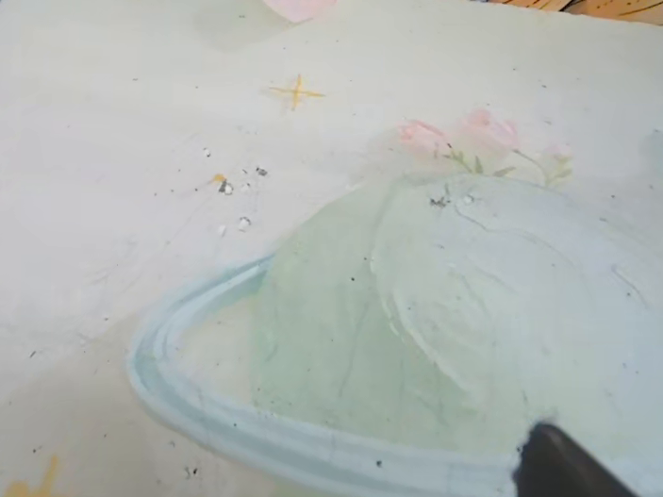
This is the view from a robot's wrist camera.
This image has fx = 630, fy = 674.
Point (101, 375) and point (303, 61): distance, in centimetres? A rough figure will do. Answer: Just about 21 cm.
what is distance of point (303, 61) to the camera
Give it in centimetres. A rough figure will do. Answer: 36 cm from the camera.
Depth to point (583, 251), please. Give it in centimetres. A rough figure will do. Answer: Estimated at 30 cm.
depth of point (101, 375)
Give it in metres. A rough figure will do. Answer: It's 0.23 m away.
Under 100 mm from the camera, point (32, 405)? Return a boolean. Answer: false
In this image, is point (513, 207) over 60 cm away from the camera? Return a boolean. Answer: false
